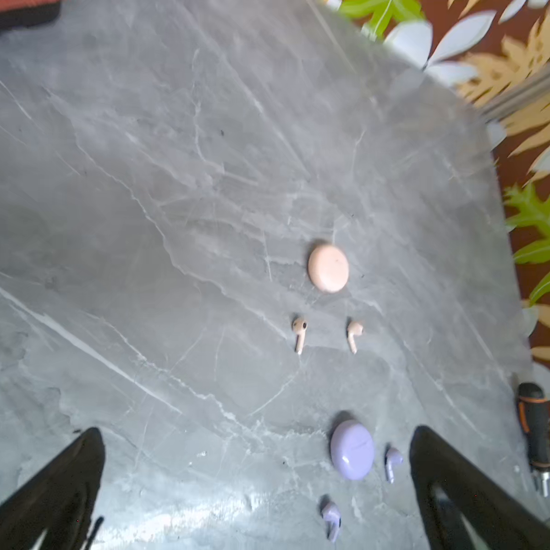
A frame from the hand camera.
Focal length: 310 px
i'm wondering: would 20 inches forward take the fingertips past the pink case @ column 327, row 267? Yes
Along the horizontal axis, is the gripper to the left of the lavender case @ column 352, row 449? Yes
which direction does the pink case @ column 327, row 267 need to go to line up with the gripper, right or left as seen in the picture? Left
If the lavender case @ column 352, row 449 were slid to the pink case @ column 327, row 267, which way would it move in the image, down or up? Up
